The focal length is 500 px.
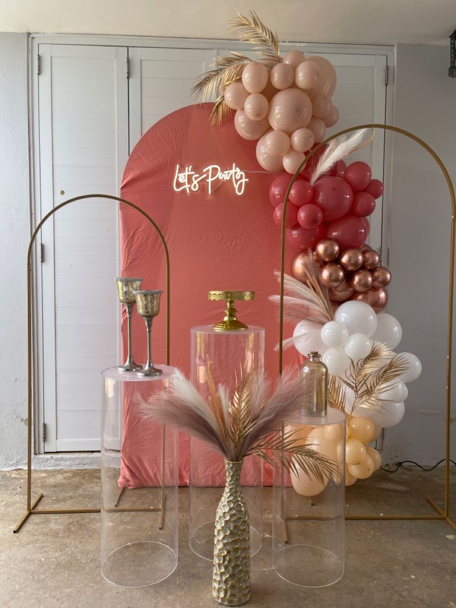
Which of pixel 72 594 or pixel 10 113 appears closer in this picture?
pixel 72 594

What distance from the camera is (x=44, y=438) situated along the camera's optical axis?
299 centimetres

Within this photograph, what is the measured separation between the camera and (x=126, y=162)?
281 cm

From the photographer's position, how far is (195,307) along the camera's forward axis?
2.84 m

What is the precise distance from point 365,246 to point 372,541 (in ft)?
4.71

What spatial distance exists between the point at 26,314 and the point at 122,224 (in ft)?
2.65

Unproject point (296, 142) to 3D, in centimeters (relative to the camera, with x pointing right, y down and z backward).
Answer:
(34, -80, -248)

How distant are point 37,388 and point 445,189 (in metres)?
2.71

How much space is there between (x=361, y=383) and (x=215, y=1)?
2.05 m

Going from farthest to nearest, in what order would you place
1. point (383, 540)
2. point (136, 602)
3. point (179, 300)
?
point (179, 300) → point (383, 540) → point (136, 602)

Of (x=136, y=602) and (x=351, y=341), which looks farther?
(x=351, y=341)

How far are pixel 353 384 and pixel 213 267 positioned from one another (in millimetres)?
1002

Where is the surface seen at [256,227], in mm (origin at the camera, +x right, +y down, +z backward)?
(163, -435, -2832)

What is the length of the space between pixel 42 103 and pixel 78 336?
136cm

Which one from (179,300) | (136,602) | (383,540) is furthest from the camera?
(179,300)

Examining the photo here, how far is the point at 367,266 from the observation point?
8.41 feet

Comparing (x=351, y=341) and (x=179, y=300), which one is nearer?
(x=351, y=341)

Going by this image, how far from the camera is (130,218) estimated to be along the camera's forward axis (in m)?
2.80

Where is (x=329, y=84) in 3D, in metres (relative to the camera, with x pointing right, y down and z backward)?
(0.51, -1.11, -2.53)

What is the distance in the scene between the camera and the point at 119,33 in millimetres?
2844

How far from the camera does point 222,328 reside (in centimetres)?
221

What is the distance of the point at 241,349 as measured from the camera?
2.24 metres

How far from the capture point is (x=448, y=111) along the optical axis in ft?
9.78
